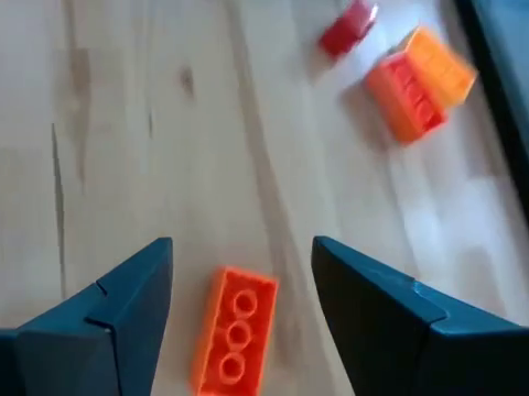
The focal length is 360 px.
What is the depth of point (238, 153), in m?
0.234
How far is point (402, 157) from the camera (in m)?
0.276
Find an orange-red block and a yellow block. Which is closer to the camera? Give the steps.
Orange-red block: at (227, 364), depth: about 17.9 cm
Yellow block: at (447, 75), depth: about 28.5 cm
Comparison: 17.9 < 28.5
Closer to the camera: orange-red block
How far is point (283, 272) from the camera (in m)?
0.223
